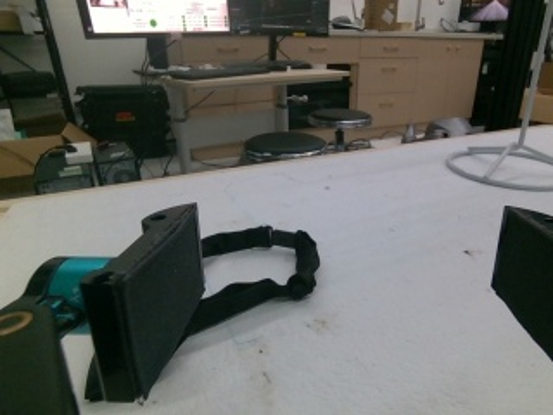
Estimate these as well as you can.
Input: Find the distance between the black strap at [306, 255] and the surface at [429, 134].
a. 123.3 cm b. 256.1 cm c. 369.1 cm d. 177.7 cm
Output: b
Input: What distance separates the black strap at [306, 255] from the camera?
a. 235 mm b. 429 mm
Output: a
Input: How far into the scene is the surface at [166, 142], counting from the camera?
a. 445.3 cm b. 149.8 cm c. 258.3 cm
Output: c
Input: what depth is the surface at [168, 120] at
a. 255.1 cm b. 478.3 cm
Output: a
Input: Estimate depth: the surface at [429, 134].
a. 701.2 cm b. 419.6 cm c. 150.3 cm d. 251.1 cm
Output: d
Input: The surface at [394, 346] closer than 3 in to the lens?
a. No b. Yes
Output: a
